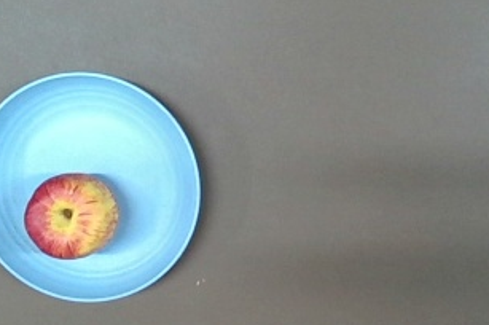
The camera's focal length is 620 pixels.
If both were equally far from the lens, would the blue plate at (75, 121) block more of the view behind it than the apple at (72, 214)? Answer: yes
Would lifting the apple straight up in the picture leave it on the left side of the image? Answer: yes
